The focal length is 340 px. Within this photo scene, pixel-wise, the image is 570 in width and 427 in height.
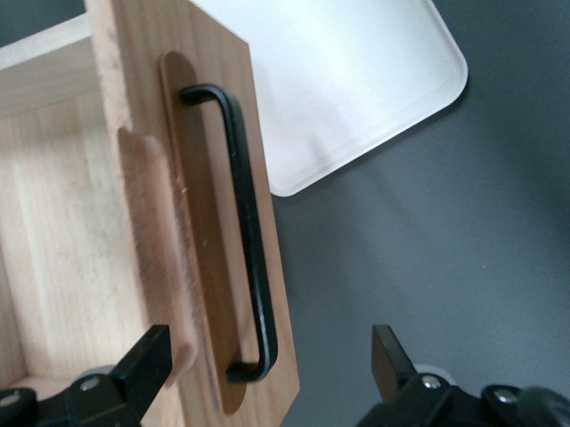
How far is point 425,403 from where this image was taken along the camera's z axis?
0.284 feet

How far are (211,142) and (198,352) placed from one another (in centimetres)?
11.9

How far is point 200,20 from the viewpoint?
21.8cm

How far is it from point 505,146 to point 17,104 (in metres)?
0.463

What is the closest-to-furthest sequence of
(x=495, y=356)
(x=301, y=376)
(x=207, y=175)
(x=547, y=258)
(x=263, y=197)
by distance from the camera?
(x=207, y=175) < (x=263, y=197) < (x=547, y=258) < (x=495, y=356) < (x=301, y=376)

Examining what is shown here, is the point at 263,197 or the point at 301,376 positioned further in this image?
the point at 301,376

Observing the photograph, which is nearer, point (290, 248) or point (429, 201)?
point (429, 201)

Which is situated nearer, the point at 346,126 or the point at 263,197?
the point at 263,197

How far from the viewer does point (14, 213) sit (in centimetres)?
33.8

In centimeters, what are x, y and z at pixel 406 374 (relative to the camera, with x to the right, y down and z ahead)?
(3.6, 4.9, 10.4)

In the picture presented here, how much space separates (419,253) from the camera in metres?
0.402

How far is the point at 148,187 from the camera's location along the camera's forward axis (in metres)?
0.173

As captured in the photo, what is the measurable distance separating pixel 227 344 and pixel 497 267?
0.316 meters

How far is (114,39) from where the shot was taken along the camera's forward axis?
15.4 cm

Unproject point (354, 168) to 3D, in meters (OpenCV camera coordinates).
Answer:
(0.079, -0.055, 0.417)

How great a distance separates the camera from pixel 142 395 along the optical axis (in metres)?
0.116

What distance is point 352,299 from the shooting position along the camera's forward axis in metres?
0.443

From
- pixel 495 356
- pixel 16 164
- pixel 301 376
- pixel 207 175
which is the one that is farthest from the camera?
pixel 301 376

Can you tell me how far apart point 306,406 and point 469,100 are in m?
0.452

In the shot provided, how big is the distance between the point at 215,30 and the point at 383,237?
11.39 inches

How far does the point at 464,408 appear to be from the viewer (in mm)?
92

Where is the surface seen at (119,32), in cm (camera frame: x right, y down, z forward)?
(-7.8, -8.3, 15.6)

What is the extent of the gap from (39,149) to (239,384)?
282 mm
